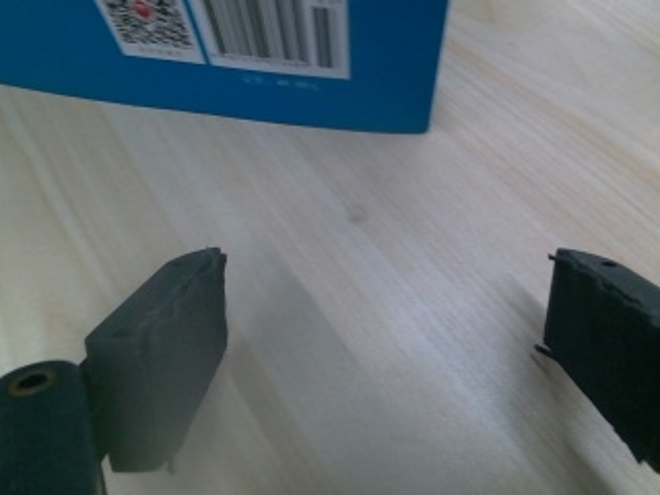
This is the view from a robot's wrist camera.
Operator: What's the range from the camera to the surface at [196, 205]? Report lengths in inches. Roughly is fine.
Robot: It's roughly 5 in from the lens.
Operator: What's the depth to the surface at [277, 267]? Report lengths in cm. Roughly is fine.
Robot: About 12 cm from the camera.
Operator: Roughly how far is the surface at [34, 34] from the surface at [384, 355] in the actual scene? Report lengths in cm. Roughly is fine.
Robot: The distance is about 14 cm.
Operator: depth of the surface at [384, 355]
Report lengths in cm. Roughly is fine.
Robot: Estimated at 11 cm.
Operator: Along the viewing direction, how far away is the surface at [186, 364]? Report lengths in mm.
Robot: About 73 mm from the camera.
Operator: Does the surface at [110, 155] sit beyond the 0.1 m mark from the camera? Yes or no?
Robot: Yes
